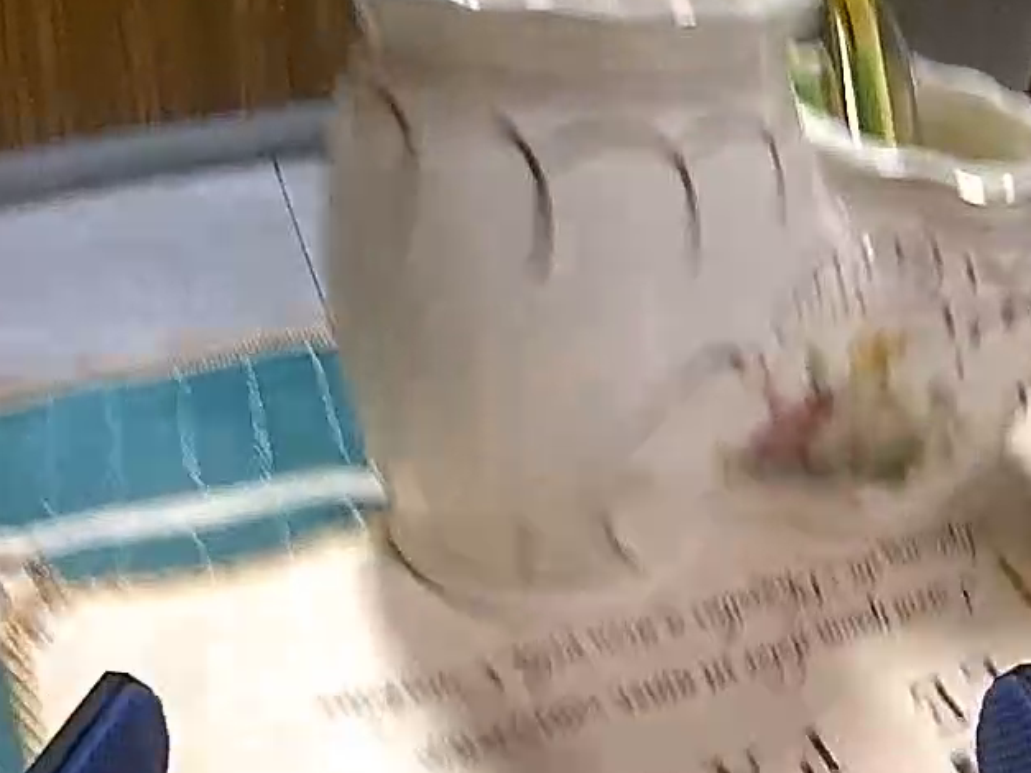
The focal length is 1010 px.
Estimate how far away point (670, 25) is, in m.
0.14
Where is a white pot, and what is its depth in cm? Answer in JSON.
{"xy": [571, 176], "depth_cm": 14.9}
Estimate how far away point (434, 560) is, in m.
0.21
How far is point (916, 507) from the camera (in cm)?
23.6
